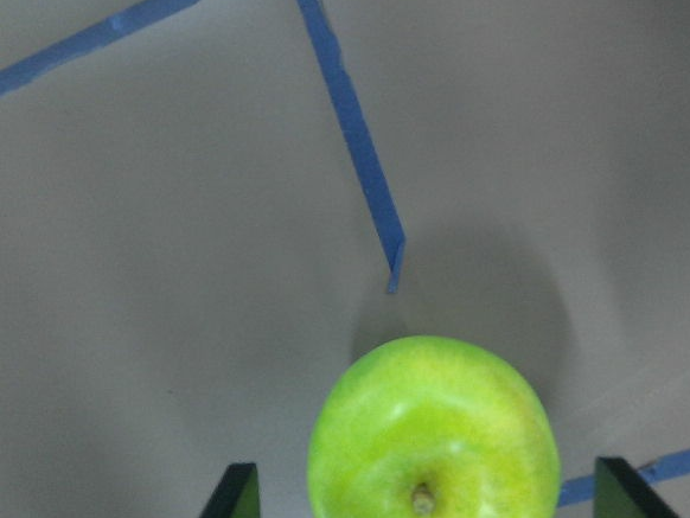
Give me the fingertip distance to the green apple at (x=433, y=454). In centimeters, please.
0.6
